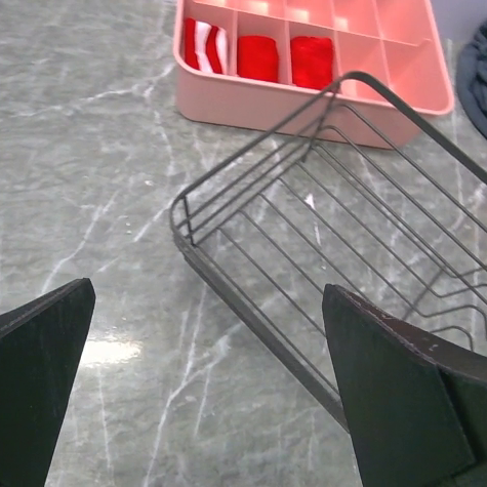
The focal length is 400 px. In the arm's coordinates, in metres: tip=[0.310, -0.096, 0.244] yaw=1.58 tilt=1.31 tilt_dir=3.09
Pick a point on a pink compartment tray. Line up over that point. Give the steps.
Pink compartment tray: pixel (364, 40)
Spot straight below the gripper: (160, 368)
Error right in the picture ≈ 0.204 m
Error up in the picture ≈ 0.372 m
Picture right, in the arm's axes = (cos(yaw), sin(yaw)) = (cos(1.58), sin(1.58)) = (-0.009, 1.000)
Picture up, in the arm's axes = (-sin(yaw), cos(yaw)) = (-1.000, -0.009)
Move = error right · picture right + error up · picture up = 0.204 · (-0.009, 1.000) + 0.372 · (-1.000, -0.009) = (-0.374, 0.201) m
Target = tip + move = (0.310, -0.096) + (-0.374, 0.201) = (-0.064, 0.105) m
Length of the move = √((-0.374)² + 0.201²) = 0.425 m
Lined up already (within 0.02 m)? 0.425 ≥ 0.02, so no
